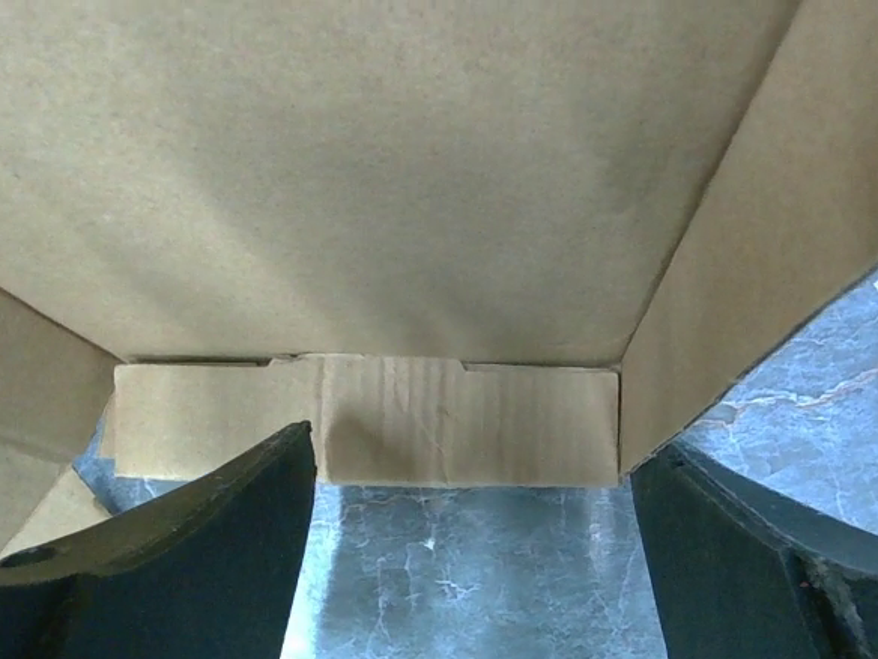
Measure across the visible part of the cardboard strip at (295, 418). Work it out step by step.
Physical size ≈ 12.4 cm
Endpoints: (114, 413), (615, 427)
Size in pixels = √((615 − 114)² + (427 − 413)²) = 501 px
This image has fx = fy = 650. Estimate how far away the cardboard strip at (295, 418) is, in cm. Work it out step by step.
Depth = focal length × physical size ÷ size in pixels = 650 × 12.4 ÷ 501 = 16.1 cm
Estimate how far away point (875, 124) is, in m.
0.05
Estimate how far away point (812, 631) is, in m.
0.07
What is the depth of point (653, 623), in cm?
15.7
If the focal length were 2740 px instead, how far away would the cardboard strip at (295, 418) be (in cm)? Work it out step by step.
Depth = focal length × physical size ÷ size in pixels = 2740 × 12.4 ÷ 501 = 67.8 cm
